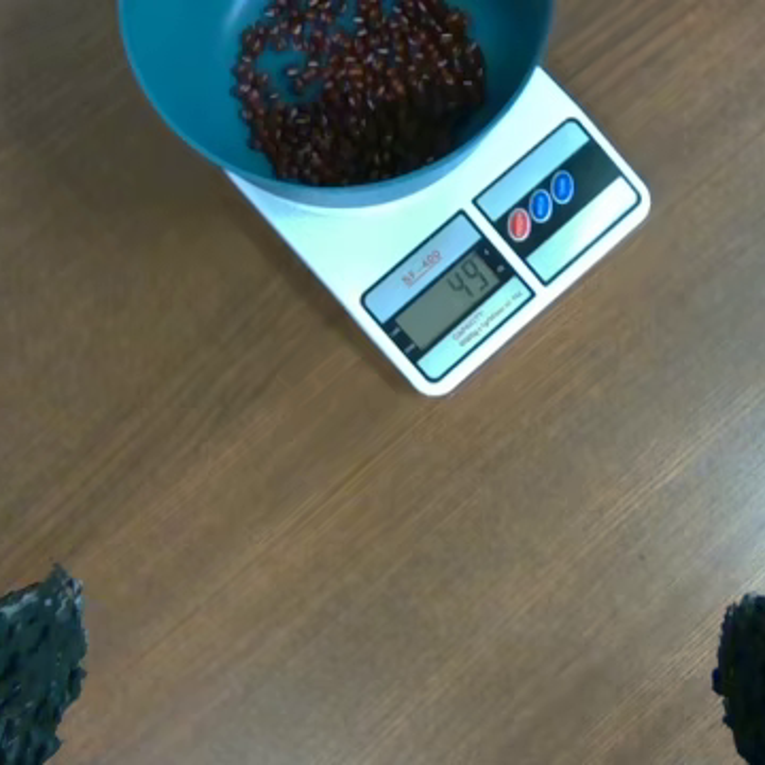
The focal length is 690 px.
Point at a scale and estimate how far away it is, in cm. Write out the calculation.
Position in the image: (447, 264)
Opposite edges: (332, 291), (562, 90)
Size in the image = sqrt((562 - 332)^2 + (291 - 90)^2) = 305 px
Real size: about 15.2 cm
Distance from the camera = focal length * real size / size in the image = 690 * 15.2 / 305 = 34.4 cm
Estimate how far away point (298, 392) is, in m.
0.349
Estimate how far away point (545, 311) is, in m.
0.352
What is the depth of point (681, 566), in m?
0.337
